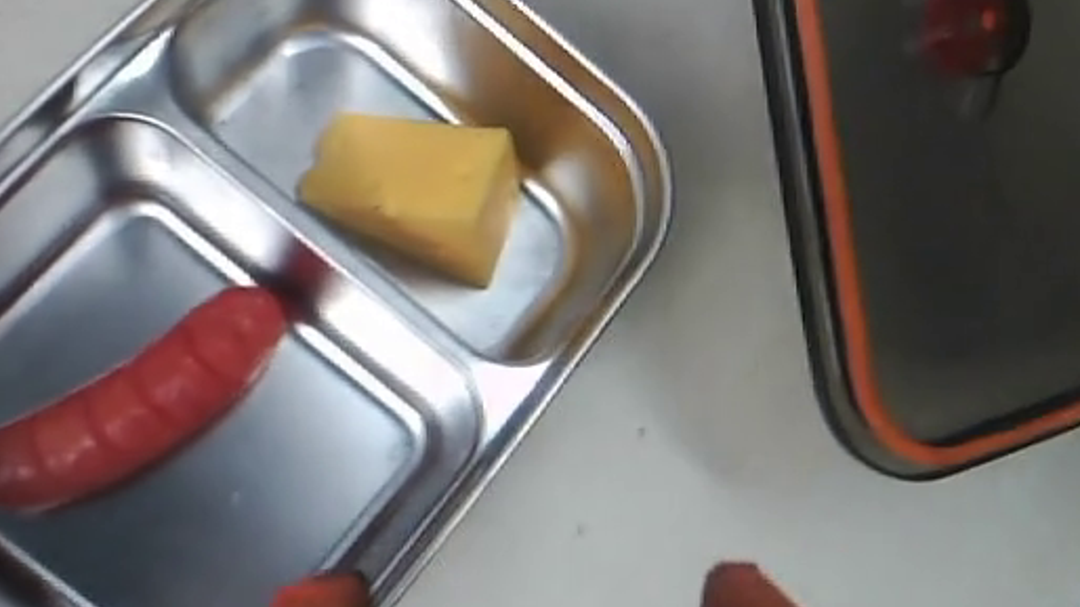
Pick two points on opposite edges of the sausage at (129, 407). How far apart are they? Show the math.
Physical span ≈ 2.8 cm
Opposite edges: (107, 371), (161, 459)
Span in pixels = √((161 − 107)² + (459 − 371)²) = 103 px
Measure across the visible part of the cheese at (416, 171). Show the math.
Physical span ≈ 4.1 cm
Opposite edges: (390, 247), (434, 122)
Span in pixels = √((434 − 390)² + (247 − 122)²) = 133 px
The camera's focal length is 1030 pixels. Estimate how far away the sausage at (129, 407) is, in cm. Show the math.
Depth = focal length × physical span / span in pixels = 1030 × 2.8 / 103 = 28.0 cm
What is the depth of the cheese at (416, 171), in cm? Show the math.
Depth = focal length × physical span / span in pixels = 1030 × 4.1 / 133 = 31.8 cm
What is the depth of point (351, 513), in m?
0.317
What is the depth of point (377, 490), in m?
0.320
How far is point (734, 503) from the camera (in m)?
0.350
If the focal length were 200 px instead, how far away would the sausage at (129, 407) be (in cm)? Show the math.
Depth = focal length × physical span / span in pixels = 200 × 2.8 / 103 = 5.4 cm
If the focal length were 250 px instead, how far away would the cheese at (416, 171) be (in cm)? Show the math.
Depth = focal length × physical span / span in pixels = 250 × 4.1 / 133 = 7.7 cm
